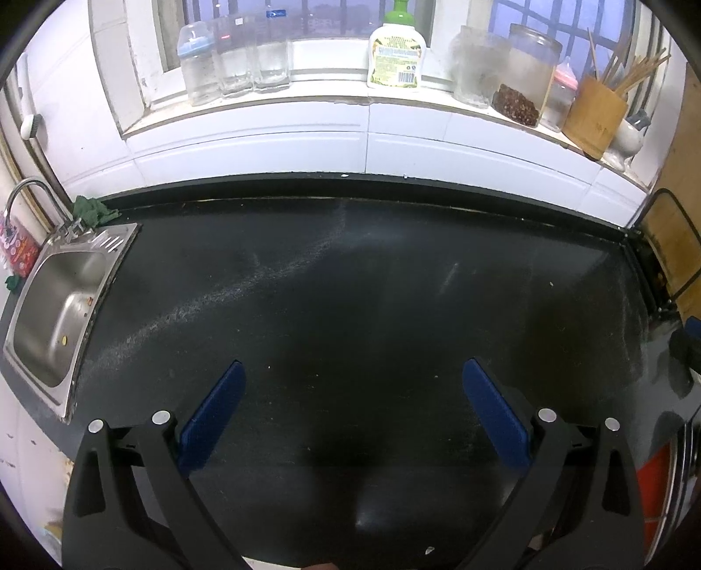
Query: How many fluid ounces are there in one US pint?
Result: There are 16 US fluid ounces in one US pint.
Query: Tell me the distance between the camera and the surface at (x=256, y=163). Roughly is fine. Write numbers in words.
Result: Three hundred ninety-one millimetres
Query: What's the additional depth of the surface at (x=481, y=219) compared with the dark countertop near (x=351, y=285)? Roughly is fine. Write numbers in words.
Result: Eighty millimetres
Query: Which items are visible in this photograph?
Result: A sink with a tap, a counter, clear containers, a pump bottle, a utensil holder and gripper fingers are visible.
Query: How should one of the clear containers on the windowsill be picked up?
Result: Gently, by its sides, keeping it upright.
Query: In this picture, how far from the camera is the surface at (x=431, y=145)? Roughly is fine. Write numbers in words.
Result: Three hundred fifty-two millimetres
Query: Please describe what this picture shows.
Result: The picture shows a mostly clear kitchen work surface beneath a window, viewed from above a two-fingered gripper.
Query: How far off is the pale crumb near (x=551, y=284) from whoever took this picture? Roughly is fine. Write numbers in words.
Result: Three hundred forty-seven millimetres
